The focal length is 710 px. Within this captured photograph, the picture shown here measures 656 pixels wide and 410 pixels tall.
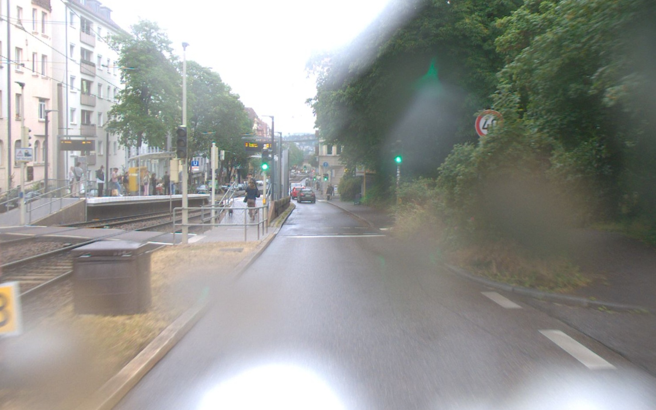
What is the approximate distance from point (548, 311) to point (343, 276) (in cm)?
460

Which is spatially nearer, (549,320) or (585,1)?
(549,320)

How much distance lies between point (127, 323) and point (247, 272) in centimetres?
471

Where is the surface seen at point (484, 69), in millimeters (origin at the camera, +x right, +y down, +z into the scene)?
(6370, -5245, 28632)

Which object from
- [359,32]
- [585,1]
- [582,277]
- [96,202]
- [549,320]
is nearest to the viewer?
[549,320]

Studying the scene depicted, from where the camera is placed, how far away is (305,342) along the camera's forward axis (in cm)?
735

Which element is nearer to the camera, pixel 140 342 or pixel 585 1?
pixel 140 342

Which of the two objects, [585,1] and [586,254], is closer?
[585,1]

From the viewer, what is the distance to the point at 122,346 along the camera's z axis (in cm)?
705

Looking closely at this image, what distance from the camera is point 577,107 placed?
1254 centimetres

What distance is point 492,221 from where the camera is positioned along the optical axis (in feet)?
40.2

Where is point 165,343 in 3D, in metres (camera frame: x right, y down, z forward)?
(-1.52, 1.24, 6.82)

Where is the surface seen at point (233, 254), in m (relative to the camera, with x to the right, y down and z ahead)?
(-2.14, 1.07, 16.43)

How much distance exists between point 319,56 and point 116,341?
2761 centimetres

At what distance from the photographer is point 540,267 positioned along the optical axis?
10573mm

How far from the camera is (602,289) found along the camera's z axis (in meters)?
9.37

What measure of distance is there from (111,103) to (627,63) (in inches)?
2924

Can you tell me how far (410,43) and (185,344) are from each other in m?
21.9

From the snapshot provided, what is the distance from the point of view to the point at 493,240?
12260mm

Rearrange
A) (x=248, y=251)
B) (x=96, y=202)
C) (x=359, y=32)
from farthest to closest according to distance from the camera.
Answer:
(x=96, y=202)
(x=359, y=32)
(x=248, y=251)

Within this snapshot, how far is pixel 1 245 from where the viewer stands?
22.5 meters

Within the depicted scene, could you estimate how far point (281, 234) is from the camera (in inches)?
1028

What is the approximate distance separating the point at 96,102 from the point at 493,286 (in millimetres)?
66545
